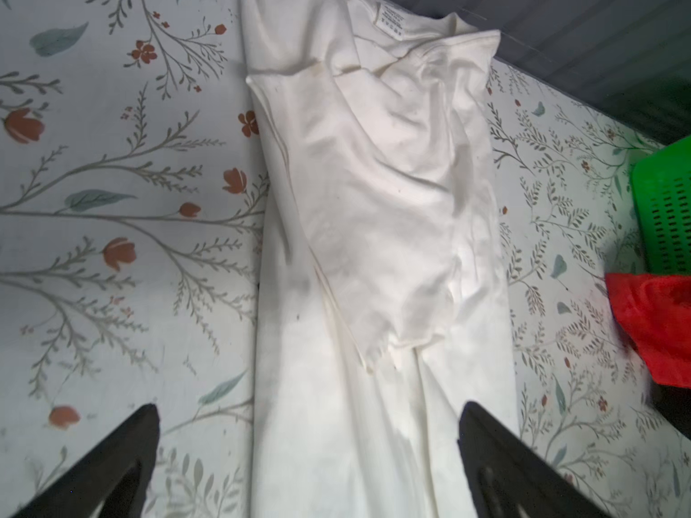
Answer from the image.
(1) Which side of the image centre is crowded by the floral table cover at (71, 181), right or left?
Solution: left
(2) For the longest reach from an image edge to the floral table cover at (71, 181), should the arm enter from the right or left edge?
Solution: right
